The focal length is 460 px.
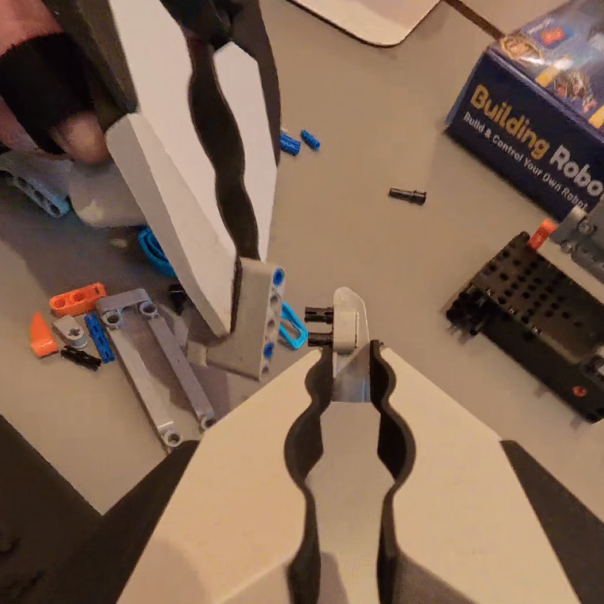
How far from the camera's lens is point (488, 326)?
0.257 m

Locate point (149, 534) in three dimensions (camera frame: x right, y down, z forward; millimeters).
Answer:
(-24, 37, 71)

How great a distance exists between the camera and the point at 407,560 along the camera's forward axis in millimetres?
62

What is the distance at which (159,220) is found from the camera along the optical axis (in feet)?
0.491

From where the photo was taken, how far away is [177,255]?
5.97 inches

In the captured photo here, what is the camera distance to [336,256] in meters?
0.279

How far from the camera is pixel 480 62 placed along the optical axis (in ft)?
1.070

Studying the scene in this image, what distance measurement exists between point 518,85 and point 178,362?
0.272 meters

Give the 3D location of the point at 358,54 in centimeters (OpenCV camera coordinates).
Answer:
(4.8, -18.7, 40.8)

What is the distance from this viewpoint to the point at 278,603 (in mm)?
63

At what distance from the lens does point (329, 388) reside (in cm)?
12.3

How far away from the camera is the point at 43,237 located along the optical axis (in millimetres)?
251

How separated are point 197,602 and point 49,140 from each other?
5.94 inches

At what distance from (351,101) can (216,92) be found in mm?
218

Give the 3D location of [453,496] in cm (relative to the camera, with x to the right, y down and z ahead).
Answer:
(2.6, 3.4, 7.3)
